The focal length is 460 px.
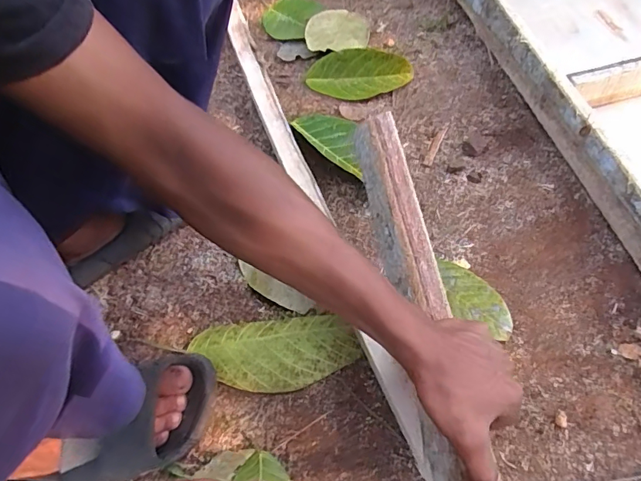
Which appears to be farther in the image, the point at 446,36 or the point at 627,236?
the point at 446,36

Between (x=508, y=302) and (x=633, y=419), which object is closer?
(x=633, y=419)

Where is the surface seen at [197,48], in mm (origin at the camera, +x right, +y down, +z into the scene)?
(-96, -151, 368)

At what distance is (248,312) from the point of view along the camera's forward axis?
1.900 feet

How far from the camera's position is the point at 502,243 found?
0.581 metres

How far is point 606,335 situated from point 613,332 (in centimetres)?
1.1

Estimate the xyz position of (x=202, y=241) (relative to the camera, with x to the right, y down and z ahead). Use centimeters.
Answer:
(-16.1, 0.1, 64.1)

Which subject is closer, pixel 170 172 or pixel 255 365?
pixel 170 172

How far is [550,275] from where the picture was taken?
548 millimetres

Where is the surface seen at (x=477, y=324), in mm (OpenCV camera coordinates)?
(143, 77, 404)

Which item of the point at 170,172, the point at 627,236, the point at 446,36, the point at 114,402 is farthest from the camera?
the point at 446,36

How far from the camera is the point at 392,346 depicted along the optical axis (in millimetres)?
358

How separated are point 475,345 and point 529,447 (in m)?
0.159

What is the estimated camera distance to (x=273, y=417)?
50.3cm

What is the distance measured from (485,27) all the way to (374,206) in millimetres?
443

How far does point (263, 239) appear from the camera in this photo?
1.131ft

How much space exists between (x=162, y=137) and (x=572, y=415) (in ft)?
1.523

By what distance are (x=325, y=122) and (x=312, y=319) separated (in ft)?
1.097

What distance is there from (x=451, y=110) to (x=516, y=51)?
12.9cm

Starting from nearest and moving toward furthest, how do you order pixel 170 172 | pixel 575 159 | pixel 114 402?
1. pixel 170 172
2. pixel 114 402
3. pixel 575 159

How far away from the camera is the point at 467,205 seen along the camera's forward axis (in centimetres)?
62.0

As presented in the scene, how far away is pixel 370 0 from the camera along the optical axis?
90.8 centimetres

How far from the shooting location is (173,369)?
1.654ft
